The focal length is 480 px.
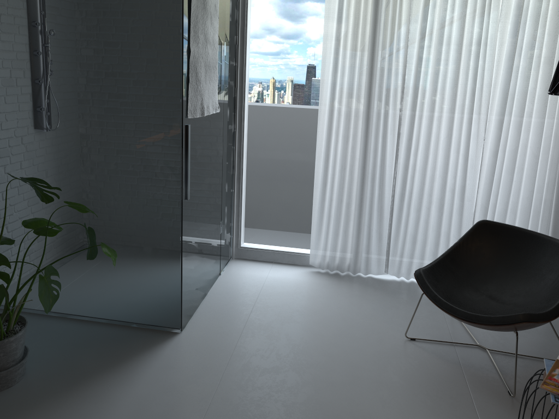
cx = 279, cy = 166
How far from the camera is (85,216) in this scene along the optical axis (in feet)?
9.53

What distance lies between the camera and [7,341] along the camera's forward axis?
232 centimetres

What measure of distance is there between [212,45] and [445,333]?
2.37m

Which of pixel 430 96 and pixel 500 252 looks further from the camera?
pixel 430 96

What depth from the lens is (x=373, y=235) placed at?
383cm

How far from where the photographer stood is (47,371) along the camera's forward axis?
2.53 m

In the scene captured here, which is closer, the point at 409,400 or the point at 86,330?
the point at 409,400

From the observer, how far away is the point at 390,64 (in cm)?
348

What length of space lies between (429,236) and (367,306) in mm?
799

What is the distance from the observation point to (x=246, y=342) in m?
2.87

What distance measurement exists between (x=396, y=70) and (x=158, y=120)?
5.85 feet

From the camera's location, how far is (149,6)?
2588 mm

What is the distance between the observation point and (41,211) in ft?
9.67

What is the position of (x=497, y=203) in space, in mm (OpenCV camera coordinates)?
(1639, 280, 3625)

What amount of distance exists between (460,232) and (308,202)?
1.19 metres

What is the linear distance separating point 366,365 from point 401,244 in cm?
128

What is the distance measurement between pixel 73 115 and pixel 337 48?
1847 mm

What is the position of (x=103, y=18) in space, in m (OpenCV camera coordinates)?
(-0.96, -0.81, 2.64)

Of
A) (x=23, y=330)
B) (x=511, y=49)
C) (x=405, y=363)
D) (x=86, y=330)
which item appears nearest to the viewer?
(x=23, y=330)

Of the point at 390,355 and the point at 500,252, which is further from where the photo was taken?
the point at 500,252

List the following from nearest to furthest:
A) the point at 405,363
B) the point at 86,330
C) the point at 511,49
1. the point at 405,363
2. the point at 86,330
3. the point at 511,49

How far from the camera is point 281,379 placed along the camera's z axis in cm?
255

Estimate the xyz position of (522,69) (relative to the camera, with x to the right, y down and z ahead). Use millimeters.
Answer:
(1721, -688, 3419)
